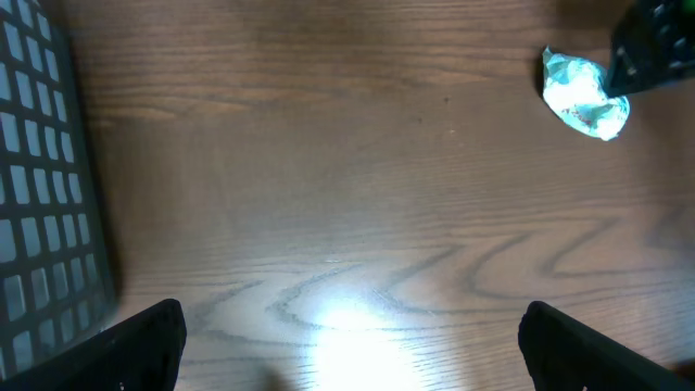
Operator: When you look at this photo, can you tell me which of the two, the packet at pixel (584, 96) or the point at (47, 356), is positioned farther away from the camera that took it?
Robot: the packet at pixel (584, 96)
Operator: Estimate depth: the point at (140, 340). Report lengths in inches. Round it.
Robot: about 3 inches
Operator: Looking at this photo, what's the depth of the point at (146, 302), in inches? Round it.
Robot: about 14 inches
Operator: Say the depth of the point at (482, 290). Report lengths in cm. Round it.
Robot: about 40 centimetres
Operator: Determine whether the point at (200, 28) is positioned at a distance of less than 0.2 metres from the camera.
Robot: nope
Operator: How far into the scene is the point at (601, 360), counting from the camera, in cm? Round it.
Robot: about 7 centimetres
